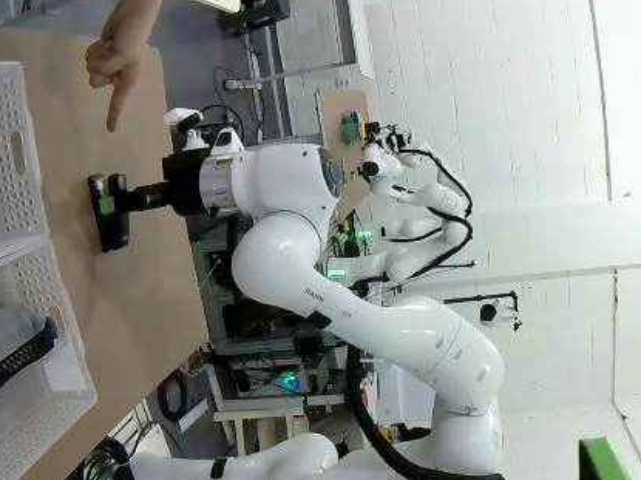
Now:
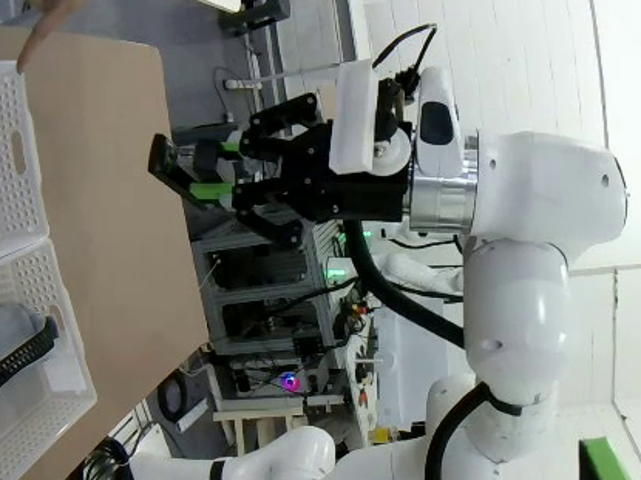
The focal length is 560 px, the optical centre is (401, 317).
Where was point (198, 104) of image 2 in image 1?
[198, 104]
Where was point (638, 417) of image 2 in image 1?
[638, 416]
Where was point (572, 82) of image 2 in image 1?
[571, 82]
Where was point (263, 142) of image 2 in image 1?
moved
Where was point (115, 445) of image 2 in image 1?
[115, 445]
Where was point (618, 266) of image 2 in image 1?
[618, 265]
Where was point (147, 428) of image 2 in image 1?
[147, 428]
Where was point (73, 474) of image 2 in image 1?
[73, 474]
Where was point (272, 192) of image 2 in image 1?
moved
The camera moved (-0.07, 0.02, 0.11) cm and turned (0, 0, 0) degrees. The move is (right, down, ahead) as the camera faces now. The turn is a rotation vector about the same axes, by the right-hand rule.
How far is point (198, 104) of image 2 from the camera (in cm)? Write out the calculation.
In image 1: (198, 104)
Lens distortion: too large to triangulate
Estimated depth ≈ 274.1 cm
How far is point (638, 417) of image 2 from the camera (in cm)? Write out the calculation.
In image 1: (638, 416)
Lens distortion: too large to triangulate
Estimated depth ≈ 378.3 cm
